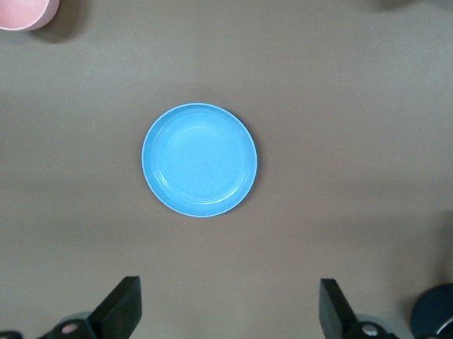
What is the two-direction offset between the gripper axis and the blue plate seen at column 199, row 160? (Unit: centimetres) Just the number. Positive means right and up. [-8.1, +4.2]
Give the along-axis distance from the fingertip plane to the blue plate seen at column 199, row 160. (Unit: centimetres) Just the number. 38.8
